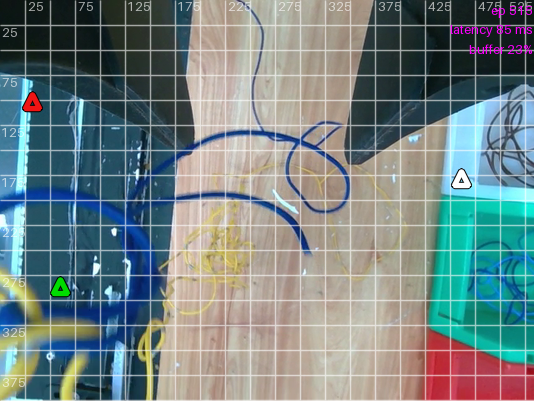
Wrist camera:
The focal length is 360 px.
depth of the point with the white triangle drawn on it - 11.8 in.
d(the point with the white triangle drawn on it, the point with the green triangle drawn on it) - 15.8 in.
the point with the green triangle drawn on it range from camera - 14.7 in.
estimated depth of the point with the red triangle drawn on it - 14.2 in.
